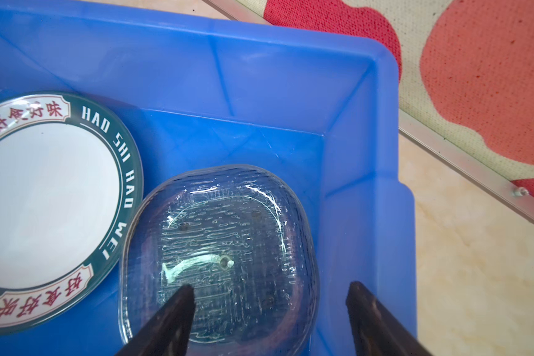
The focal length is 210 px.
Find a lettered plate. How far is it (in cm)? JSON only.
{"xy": [57, 172], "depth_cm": 18.6}
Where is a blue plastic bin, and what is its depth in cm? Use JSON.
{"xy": [220, 92], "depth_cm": 17.0}
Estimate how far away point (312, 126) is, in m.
0.192
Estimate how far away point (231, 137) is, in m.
0.204
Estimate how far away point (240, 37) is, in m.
0.120
